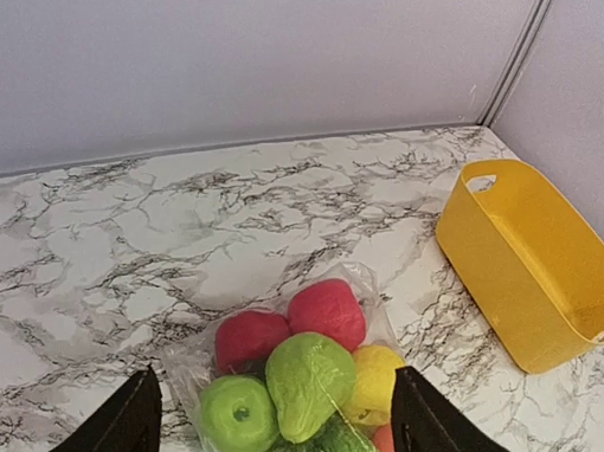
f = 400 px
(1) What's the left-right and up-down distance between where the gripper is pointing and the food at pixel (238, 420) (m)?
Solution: left 0.027 m, down 0.193 m
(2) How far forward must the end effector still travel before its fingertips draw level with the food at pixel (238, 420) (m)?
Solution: roughly 0.108 m
